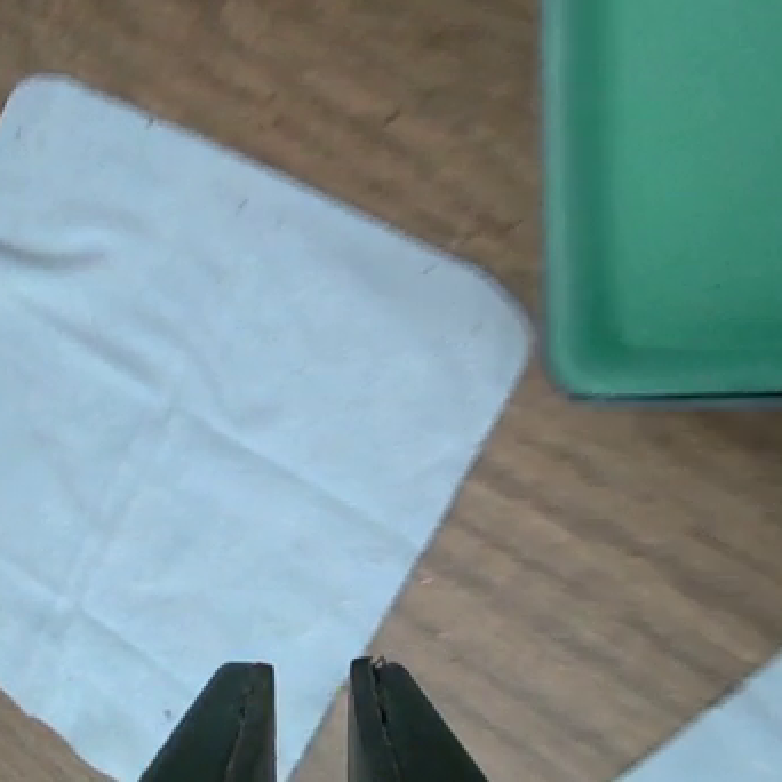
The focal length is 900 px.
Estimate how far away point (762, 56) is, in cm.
15.7
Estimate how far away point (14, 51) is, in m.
0.21
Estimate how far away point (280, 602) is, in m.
0.19
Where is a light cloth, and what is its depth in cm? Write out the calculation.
Location: (195, 403)
Opposite edges: (31, 711), (291, 182)
Size in the image = sqrt((291 - 31)**2 + (711 - 182)**2) = 589 px
Physical size ~ 14.0 cm
Distance = focal length * physical size / size in the image = 900 * 14.0 / 589 = 21.4 cm
